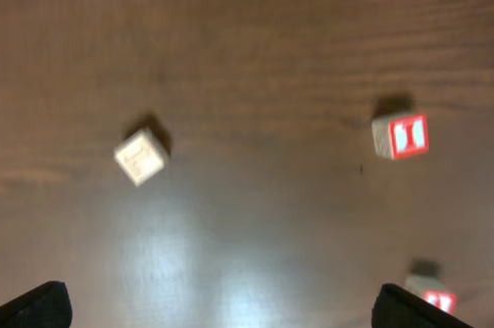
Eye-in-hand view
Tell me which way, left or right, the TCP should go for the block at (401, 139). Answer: right
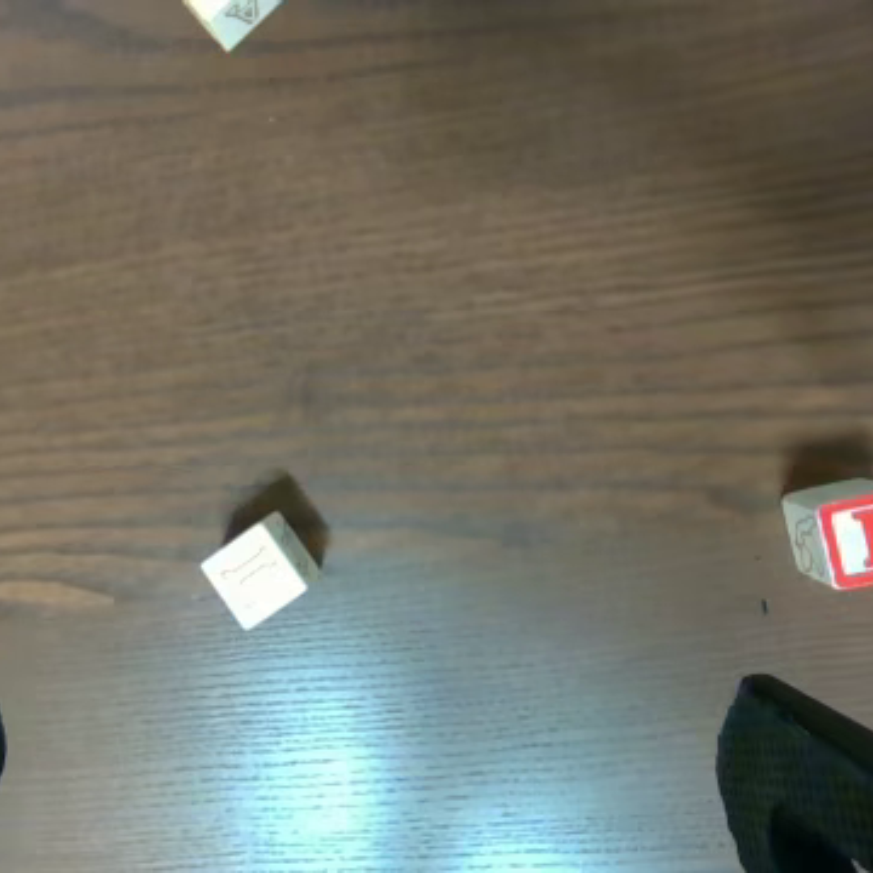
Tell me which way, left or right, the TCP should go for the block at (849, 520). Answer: right
